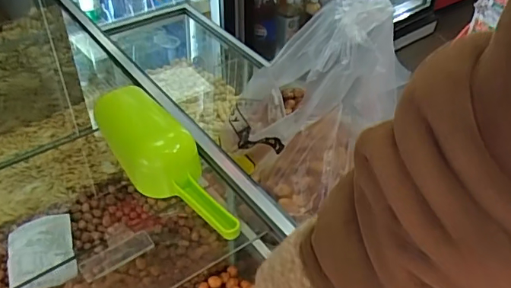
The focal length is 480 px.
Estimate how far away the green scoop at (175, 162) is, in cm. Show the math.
Edges: (130, 85), (228, 239)
Actual size ≈ 19.2 cm
Apparent size = √((228 − 130)² + (239 − 85)²) = 183 px
Depth = focal length × actual size / apparent size = 480 × 19.2 / 183 = 50.4 cm
